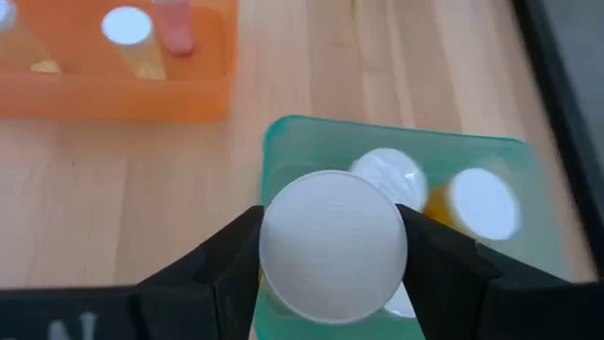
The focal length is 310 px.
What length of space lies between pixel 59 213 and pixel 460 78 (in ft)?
1.148

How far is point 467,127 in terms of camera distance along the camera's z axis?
0.284 m

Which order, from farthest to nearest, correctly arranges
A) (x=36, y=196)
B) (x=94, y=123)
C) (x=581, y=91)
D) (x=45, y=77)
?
(x=581, y=91), (x=94, y=123), (x=36, y=196), (x=45, y=77)

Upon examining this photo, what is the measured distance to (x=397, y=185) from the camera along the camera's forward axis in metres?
0.174

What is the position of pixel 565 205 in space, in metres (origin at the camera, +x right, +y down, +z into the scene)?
(0.246, 0.032, 0.281)

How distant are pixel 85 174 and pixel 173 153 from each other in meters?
0.058

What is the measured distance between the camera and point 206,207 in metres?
0.216

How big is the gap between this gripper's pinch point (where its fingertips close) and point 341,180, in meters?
0.021

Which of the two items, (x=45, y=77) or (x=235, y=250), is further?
(x=45, y=77)

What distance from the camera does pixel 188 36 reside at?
0.765 feet

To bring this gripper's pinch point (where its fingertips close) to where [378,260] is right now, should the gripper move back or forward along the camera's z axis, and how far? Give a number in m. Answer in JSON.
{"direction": "back", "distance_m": 0.022}

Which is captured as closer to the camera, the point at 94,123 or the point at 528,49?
the point at 94,123

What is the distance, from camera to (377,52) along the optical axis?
0.287 m

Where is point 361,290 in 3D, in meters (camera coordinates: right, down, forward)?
(0.017, 0.033, 0.085)

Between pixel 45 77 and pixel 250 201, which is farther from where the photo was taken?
pixel 250 201

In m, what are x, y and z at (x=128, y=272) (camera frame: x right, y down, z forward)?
(-0.111, 0.065, 0.195)

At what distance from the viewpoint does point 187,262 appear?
0.066 meters

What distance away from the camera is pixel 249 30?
265 millimetres

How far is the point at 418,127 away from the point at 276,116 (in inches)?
5.01

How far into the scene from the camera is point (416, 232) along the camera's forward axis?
0.085 m

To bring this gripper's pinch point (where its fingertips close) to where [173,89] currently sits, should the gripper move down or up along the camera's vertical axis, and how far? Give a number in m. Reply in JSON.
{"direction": "up", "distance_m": 0.068}

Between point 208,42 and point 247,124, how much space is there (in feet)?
0.259

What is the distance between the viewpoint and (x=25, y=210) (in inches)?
7.58

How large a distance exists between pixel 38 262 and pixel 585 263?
0.421 m

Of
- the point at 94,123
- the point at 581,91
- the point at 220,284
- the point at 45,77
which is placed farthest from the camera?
the point at 581,91

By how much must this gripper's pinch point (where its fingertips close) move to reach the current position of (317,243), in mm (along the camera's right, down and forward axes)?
(-6, 2, -20)

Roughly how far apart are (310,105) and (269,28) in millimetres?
80
